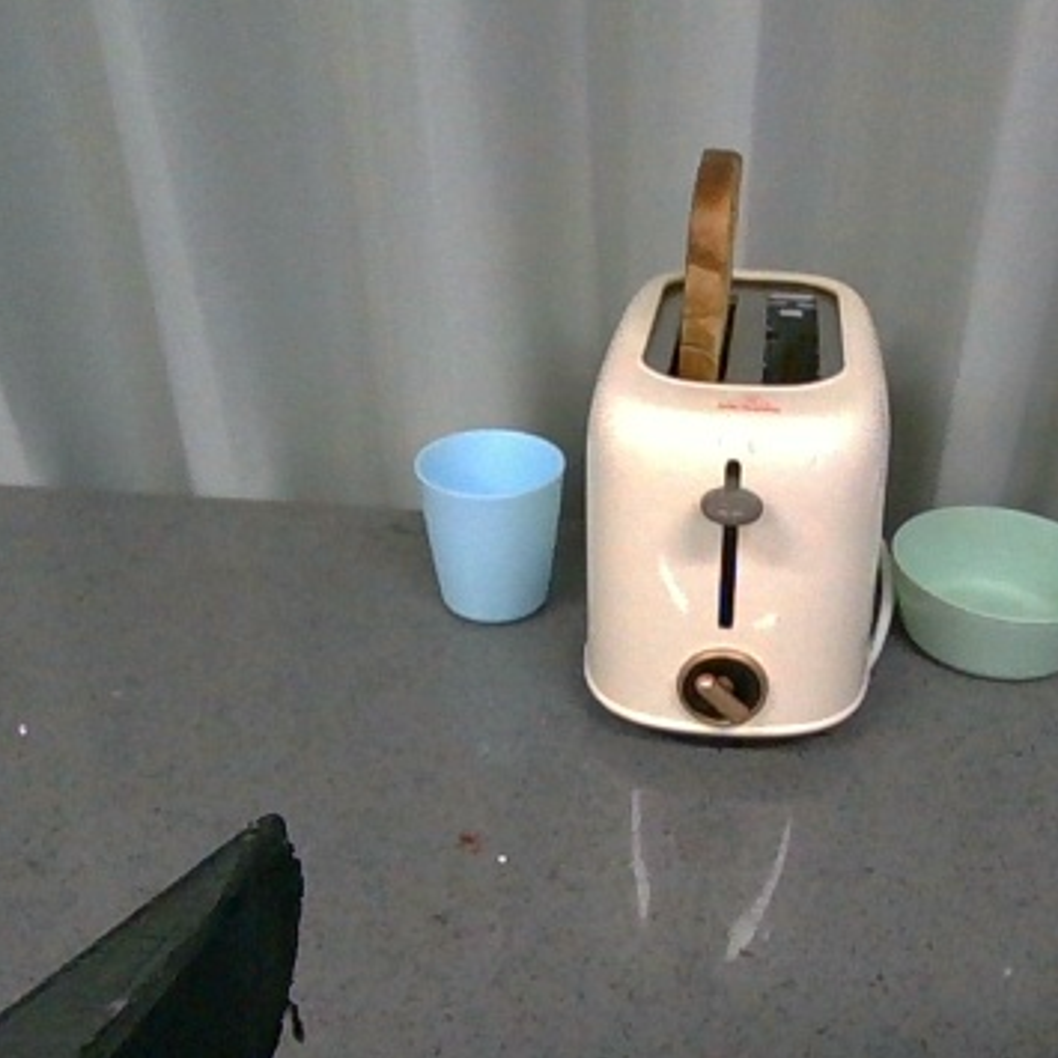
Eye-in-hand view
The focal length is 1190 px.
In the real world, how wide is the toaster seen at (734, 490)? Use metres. approx. 0.124 m
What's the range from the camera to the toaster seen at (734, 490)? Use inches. approx. 18.5 in
